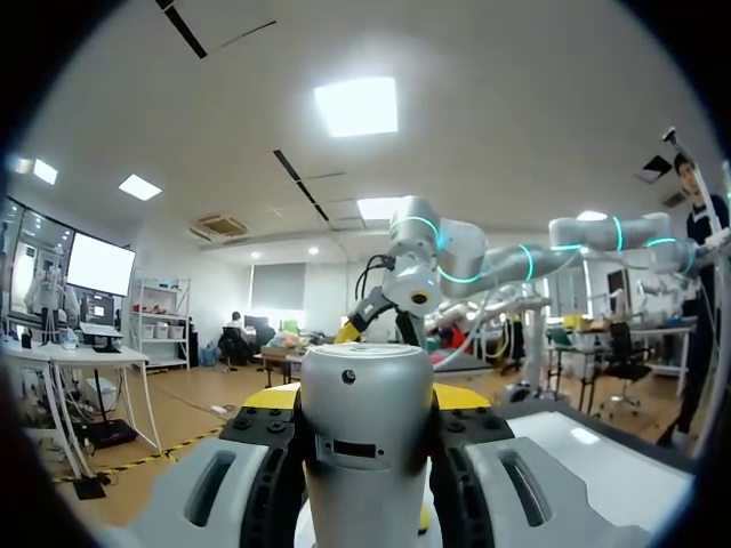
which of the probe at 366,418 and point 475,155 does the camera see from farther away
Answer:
Point 475,155.
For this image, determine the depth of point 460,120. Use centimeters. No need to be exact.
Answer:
163 cm.
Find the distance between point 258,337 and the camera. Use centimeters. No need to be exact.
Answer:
480 cm.
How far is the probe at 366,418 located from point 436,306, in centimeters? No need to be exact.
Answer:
29 cm.
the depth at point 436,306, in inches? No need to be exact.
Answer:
14 in.
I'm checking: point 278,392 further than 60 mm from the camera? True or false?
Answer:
True.
